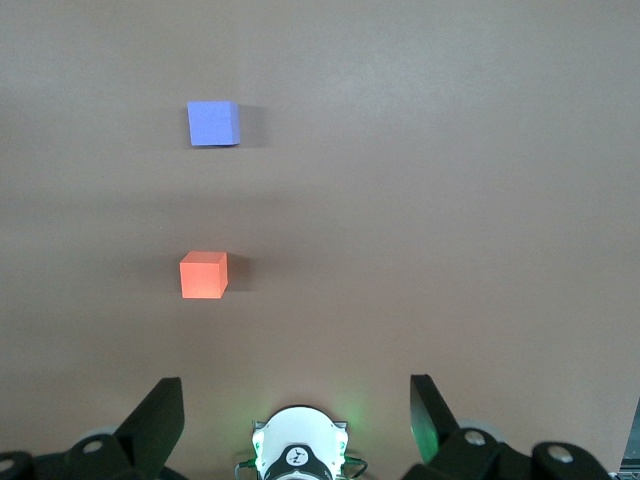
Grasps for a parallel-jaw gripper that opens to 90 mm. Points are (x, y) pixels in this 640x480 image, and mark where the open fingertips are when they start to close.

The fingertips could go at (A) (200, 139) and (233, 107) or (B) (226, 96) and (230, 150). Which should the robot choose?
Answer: B

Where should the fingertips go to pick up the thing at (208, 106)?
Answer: [[214, 99], [219, 147]]

